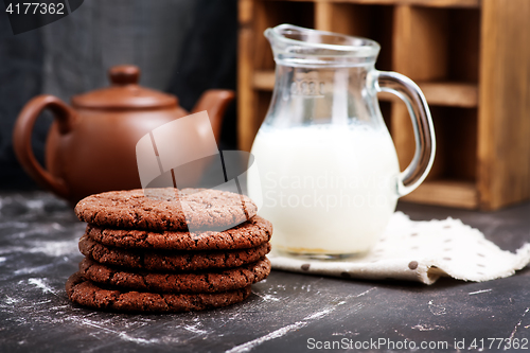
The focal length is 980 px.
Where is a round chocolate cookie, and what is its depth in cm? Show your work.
Pixel: (177, 279)
Edge pixels: (80, 272), (266, 277)
Apparent span = √((266 - 80)² + (277 - 272)²) = 186 px
Real span ≈ 8.7 cm
Distance from the camera = focal length · real span / apparent span = 980 · 8.7 / 186 = 45.8 cm
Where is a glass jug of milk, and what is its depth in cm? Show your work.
Pixel: (333, 145)
Edge pixels: (331, 258), (333, 33)
Apparent span = √((333 - 331)² + (258 - 33)²) = 225 px
Real span ≈ 12.0 cm
Distance from the camera = focal length · real span / apparent span = 980 · 12.0 / 225 = 52.3 cm
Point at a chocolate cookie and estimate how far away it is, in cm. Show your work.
Pixel: (171, 257)
Edge pixels: (82, 252), (262, 257)
Apparent span = √((262 - 82)² + (257 - 252)²) = 180 px
Real span ≈ 8.4 cm
Distance from the camera = focal length · real span / apparent span = 980 · 8.4 / 180 = 45.7 cm
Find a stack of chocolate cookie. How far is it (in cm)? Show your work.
Pixel: (170, 250)
Edge pixels: (85, 257), (269, 244)
Apparent span = √((269 - 85)² + (257 - 244)²) = 184 px
Real span ≈ 8.6 cm
Distance from the camera = focal length · real span / apparent span = 980 · 8.6 / 184 = 45.8 cm
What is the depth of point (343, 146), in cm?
51.4
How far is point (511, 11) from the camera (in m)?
0.686
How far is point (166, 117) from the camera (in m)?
0.680
